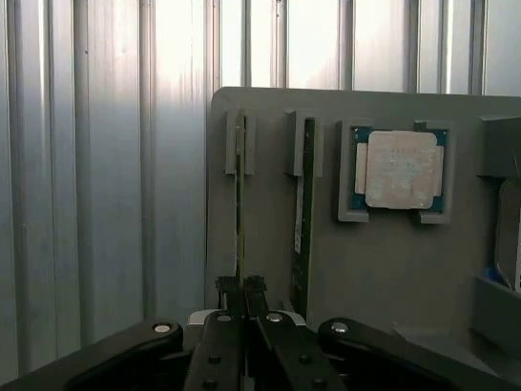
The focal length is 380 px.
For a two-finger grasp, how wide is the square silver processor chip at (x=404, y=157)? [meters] 0.042
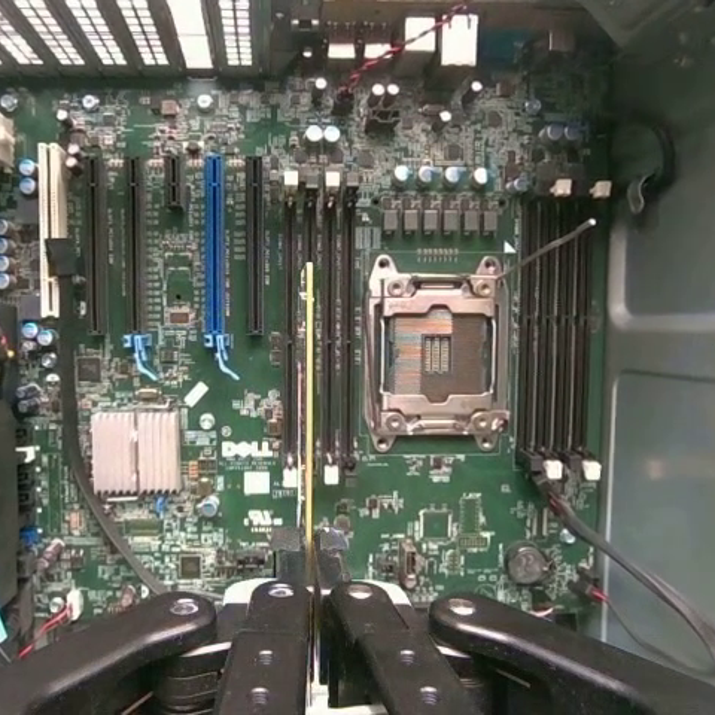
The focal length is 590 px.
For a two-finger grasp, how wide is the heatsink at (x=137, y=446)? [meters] 0.045
